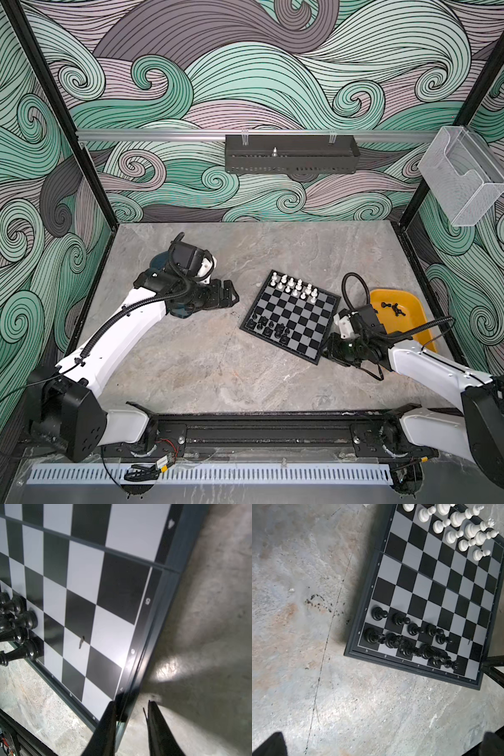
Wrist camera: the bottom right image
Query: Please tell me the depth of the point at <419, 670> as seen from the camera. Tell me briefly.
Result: Depth: 30.1 centimetres.
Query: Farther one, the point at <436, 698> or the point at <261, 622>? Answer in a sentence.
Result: The point at <436, 698> is the more distant one.
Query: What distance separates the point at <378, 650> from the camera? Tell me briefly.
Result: Estimated at 26.9 centimetres.
